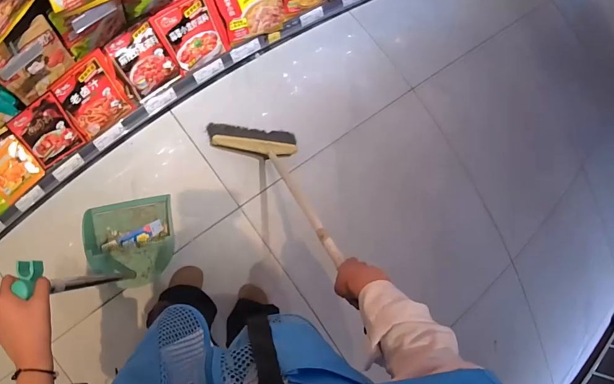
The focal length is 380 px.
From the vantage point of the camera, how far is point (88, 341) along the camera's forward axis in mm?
972

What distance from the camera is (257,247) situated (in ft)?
3.752

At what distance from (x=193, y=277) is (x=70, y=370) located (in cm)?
50.9

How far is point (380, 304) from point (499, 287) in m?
1.204

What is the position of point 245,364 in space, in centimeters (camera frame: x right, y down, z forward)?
(-5.8, 17.3, 35.3)

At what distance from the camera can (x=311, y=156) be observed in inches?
48.31

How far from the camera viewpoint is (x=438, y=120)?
4.432 feet

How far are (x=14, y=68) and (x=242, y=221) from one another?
781 mm

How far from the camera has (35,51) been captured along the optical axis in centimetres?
55.7

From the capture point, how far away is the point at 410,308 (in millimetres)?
410

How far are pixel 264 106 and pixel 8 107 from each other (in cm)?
77.9

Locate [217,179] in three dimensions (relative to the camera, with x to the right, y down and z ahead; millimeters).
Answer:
(-278, -41, 1172)

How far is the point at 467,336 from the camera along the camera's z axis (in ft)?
4.426

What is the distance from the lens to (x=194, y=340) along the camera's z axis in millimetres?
458

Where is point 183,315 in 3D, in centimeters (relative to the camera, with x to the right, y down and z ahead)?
(-16.7, 16.9, 48.3)

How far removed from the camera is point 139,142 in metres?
1.127

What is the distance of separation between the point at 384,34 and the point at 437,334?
4.249ft
